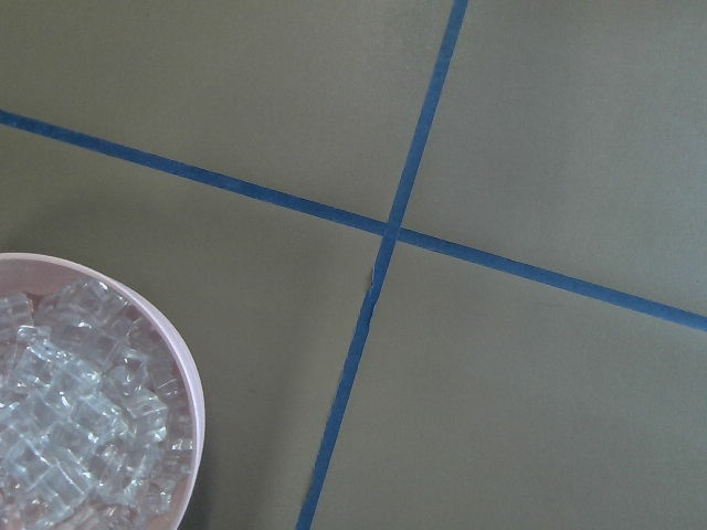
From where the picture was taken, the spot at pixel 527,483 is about 0.366 meters away.
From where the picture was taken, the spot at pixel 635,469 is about 0.366 meters away.
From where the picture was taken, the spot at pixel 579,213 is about 0.371 meters away.
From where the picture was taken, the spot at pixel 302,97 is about 0.376 meters away.
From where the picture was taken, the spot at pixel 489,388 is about 0.369 meters away.
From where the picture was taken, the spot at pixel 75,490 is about 0.310 meters away.
